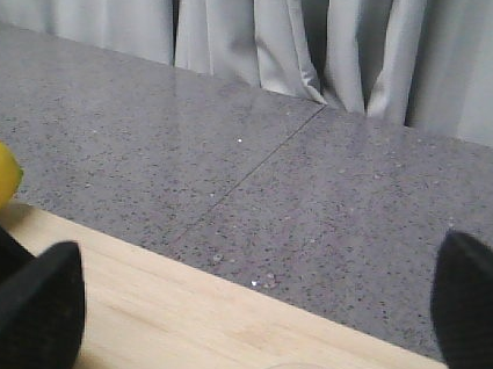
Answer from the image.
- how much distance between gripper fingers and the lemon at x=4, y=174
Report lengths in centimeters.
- about 26.7 centimeters
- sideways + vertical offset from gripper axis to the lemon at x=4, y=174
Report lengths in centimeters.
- left: 15.1 centimeters, down: 7.5 centimeters
